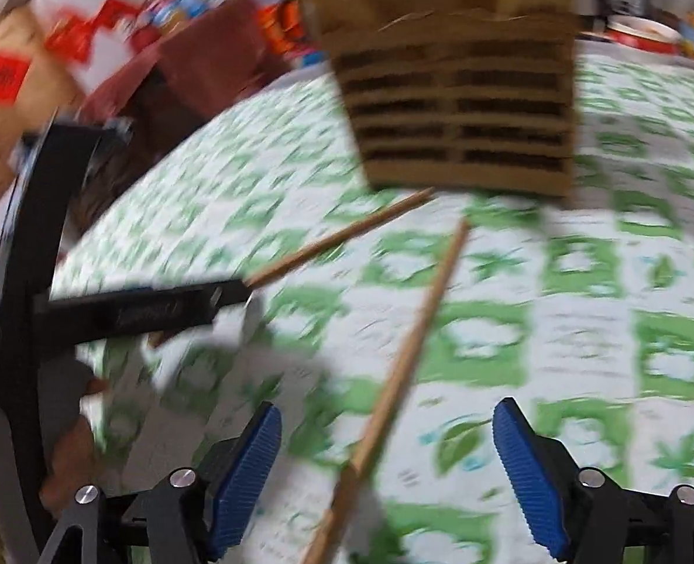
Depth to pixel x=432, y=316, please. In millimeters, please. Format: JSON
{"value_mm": 162}
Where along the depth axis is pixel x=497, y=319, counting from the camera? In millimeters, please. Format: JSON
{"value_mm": 149}
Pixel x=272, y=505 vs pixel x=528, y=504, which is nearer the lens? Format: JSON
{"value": "pixel x=528, y=504"}
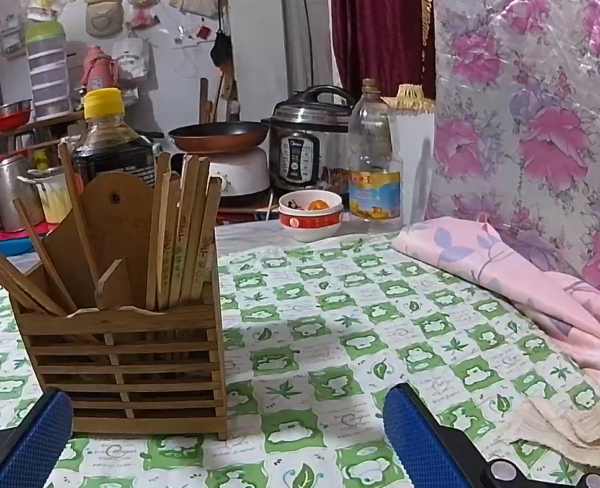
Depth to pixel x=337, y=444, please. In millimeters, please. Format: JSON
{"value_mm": 250}
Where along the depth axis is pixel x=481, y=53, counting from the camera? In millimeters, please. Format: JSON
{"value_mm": 488}
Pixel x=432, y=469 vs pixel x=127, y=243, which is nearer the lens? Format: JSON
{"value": "pixel x=432, y=469"}
